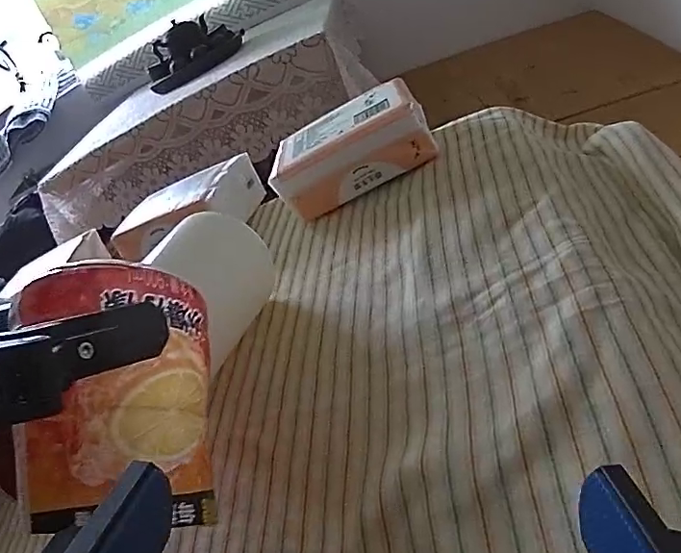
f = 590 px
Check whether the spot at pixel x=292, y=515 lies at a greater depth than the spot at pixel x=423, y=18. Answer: no
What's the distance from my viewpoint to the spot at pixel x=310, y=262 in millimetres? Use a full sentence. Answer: Seen from the camera, the spot at pixel x=310, y=262 lies at a depth of 395 millimeters.
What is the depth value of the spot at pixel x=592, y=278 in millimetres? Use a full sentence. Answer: The spot at pixel x=592, y=278 is at a depth of 252 millimeters.
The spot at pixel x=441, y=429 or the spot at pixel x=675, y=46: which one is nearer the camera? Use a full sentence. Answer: The spot at pixel x=441, y=429 and the spot at pixel x=675, y=46 differ in depth, and the closer of them is the spot at pixel x=441, y=429.
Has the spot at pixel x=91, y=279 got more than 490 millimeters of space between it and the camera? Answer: no
